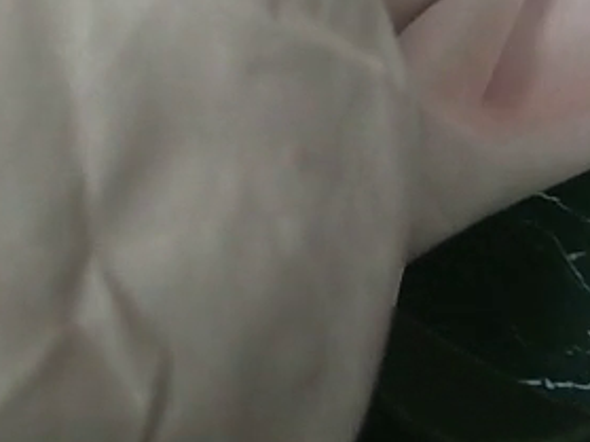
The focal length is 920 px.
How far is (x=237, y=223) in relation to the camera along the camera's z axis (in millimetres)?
69

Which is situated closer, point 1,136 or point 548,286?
point 1,136

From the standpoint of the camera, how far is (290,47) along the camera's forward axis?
72 millimetres

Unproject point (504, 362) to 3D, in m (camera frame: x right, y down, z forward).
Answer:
(0.031, 0.021, 0.146)

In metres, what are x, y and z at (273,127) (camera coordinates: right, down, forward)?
(-0.002, -0.007, 0.071)

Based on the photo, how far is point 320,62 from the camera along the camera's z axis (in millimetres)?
74

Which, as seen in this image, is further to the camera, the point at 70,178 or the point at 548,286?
the point at 548,286

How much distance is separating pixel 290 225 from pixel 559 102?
0.06 m

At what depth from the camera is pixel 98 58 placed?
6.3cm

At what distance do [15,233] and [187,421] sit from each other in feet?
0.06

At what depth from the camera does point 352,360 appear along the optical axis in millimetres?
79

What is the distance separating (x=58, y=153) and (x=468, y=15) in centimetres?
6.0

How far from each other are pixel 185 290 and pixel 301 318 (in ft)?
0.04

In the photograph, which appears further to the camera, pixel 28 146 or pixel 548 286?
pixel 548 286

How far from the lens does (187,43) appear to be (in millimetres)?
67

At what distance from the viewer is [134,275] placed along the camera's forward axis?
64mm

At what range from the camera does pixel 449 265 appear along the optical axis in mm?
146

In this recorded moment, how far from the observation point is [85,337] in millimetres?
62

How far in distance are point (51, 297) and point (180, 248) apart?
0.01 m

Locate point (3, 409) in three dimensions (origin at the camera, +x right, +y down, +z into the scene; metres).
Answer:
(-0.019, 0.012, 0.059)

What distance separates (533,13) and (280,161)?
59mm
